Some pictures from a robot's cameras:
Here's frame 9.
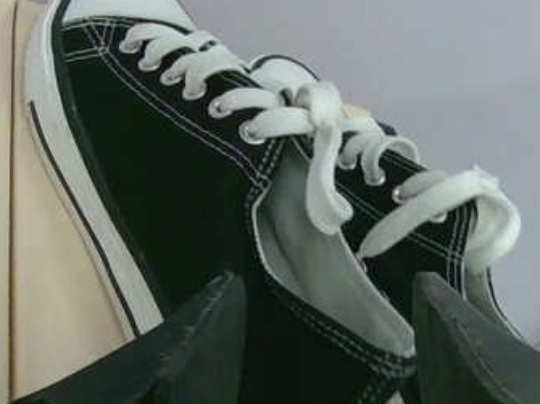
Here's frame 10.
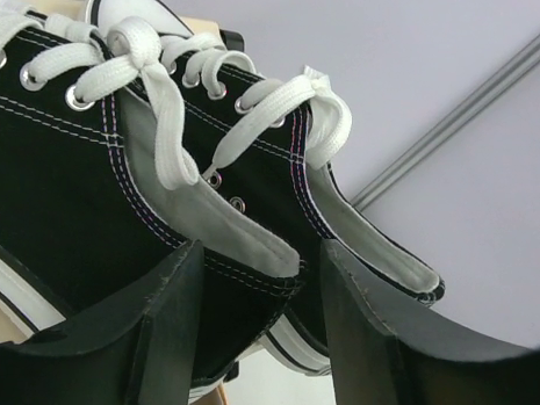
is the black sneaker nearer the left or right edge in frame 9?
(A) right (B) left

B

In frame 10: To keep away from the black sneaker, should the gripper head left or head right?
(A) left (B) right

B

